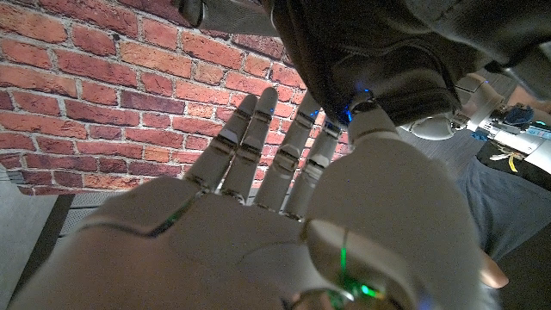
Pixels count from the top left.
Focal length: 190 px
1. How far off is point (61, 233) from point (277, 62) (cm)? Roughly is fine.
158 centimeters
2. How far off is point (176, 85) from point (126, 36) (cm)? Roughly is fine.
16 centimeters
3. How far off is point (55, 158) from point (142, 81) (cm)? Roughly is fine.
42 centimeters
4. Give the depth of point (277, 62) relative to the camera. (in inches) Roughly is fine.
28 inches
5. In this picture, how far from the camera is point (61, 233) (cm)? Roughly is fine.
117 centimeters
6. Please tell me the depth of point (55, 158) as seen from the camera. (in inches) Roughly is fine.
26 inches
